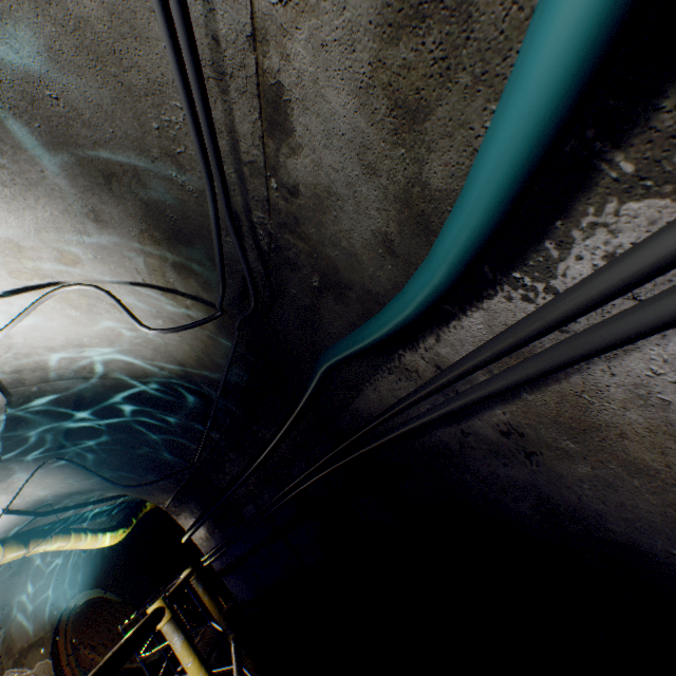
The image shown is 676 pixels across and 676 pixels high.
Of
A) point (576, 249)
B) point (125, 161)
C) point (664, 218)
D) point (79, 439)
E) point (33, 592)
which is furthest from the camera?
point (33, 592)

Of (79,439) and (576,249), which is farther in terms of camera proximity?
(79,439)

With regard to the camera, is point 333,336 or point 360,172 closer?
point 360,172

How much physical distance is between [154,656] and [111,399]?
8925 mm

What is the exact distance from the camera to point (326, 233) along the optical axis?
4.72 ft

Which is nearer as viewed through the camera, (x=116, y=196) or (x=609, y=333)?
(x=609, y=333)

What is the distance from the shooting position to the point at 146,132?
4.99 ft

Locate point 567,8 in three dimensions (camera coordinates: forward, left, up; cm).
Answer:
(40, -27, 39)

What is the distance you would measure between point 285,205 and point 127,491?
22.5 feet

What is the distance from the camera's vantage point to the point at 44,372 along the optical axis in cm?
358

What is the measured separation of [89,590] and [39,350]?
33.8 ft

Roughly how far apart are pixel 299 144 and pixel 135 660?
12.5 meters

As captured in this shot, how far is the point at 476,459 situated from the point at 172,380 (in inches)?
140

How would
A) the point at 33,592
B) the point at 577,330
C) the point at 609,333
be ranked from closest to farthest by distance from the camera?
1. the point at 609,333
2. the point at 577,330
3. the point at 33,592

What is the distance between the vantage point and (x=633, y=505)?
43.5 inches

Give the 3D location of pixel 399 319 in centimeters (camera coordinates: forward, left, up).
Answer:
(118, -21, 6)

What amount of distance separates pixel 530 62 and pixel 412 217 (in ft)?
1.85

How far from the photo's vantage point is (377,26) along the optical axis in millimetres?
735

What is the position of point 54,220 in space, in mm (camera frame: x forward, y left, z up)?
(2131, 1788, 742)

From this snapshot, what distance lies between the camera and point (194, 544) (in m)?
14.8

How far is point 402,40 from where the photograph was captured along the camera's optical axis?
0.72m

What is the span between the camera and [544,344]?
3.19ft

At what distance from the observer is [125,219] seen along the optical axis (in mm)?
2102
